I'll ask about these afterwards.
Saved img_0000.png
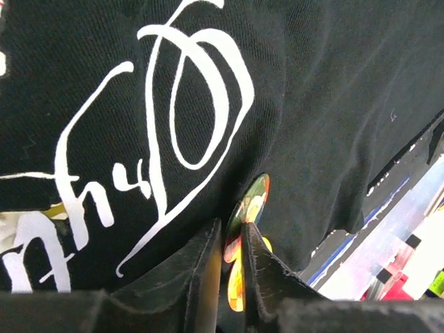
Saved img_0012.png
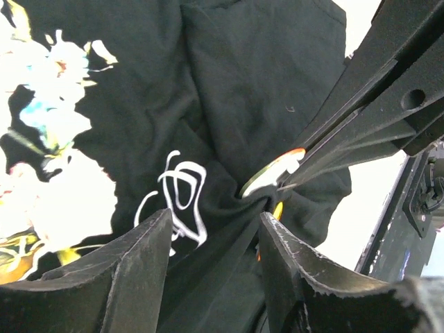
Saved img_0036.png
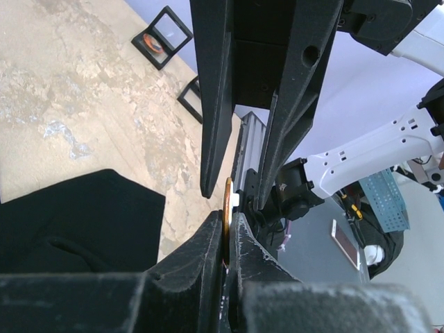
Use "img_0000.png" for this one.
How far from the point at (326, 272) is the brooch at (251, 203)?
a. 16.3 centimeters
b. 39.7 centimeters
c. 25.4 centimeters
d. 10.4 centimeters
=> c. 25.4 centimeters
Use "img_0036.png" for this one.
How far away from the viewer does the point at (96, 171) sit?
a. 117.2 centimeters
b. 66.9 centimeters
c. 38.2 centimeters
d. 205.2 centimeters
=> c. 38.2 centimeters
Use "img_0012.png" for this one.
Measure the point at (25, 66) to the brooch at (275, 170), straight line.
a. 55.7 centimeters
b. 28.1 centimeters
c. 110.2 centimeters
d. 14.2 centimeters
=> d. 14.2 centimeters
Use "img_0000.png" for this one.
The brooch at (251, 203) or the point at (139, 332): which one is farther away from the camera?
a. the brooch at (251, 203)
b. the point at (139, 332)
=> a. the brooch at (251, 203)
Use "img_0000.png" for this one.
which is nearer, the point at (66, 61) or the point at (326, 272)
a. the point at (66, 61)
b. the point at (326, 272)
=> a. the point at (66, 61)
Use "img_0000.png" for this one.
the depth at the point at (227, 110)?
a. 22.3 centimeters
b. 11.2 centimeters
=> b. 11.2 centimeters
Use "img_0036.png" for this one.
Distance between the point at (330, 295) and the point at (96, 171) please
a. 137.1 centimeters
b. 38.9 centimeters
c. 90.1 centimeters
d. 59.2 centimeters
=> b. 38.9 centimeters
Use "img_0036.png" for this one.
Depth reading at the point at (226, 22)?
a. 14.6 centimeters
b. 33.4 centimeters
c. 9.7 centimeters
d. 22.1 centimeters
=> a. 14.6 centimeters
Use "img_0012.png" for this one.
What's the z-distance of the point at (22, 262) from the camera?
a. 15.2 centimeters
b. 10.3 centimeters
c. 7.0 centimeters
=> a. 15.2 centimeters
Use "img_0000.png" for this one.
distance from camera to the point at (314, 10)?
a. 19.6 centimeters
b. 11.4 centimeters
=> b. 11.4 centimeters
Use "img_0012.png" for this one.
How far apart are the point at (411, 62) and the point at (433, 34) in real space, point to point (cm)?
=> 1.3 centimeters
